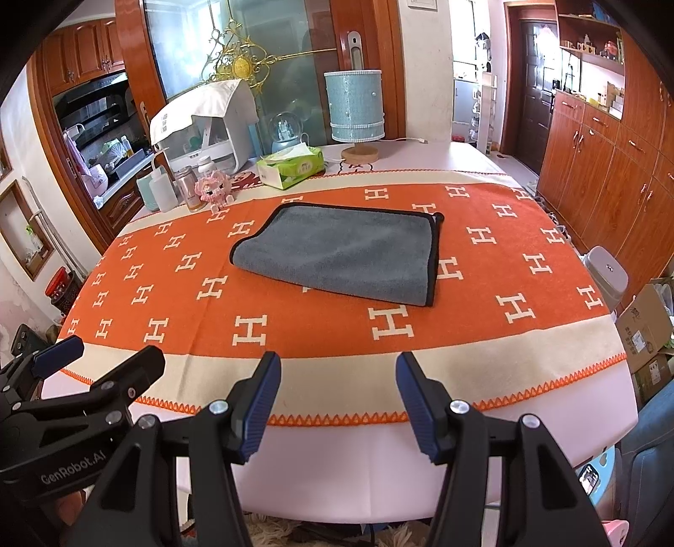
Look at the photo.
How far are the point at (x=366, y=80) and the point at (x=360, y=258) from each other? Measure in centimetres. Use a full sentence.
Taking depth into account, the point at (x=366, y=80) and the point at (x=360, y=258) are 42.7 cm apart.
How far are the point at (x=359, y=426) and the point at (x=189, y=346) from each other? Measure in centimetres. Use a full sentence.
Taking depth into account, the point at (x=359, y=426) and the point at (x=189, y=346) are 24.1 cm apart.
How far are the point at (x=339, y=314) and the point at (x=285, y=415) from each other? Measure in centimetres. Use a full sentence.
Taking depth into account, the point at (x=339, y=314) and the point at (x=285, y=415) are 13.3 cm apart.
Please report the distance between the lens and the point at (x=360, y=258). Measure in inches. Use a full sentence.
The estimated depth of the point at (x=360, y=258) from the camera is 13.5 in.
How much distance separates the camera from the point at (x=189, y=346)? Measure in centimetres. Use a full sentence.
Relative to the camera, the point at (x=189, y=346) sits at a depth of 30.1 cm.
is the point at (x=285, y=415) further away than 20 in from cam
No.
